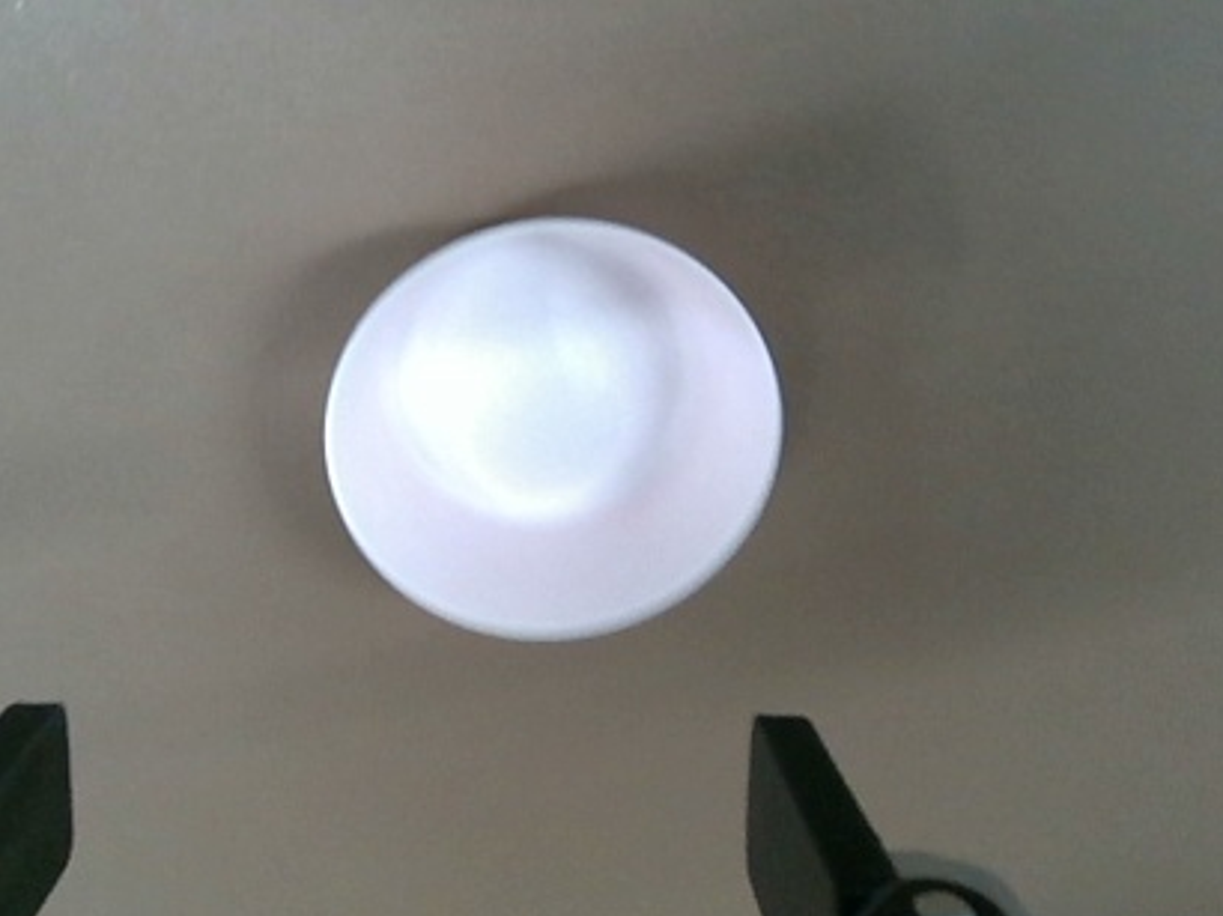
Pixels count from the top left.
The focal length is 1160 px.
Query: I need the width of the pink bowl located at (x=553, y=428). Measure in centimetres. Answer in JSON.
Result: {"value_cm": 12.1}
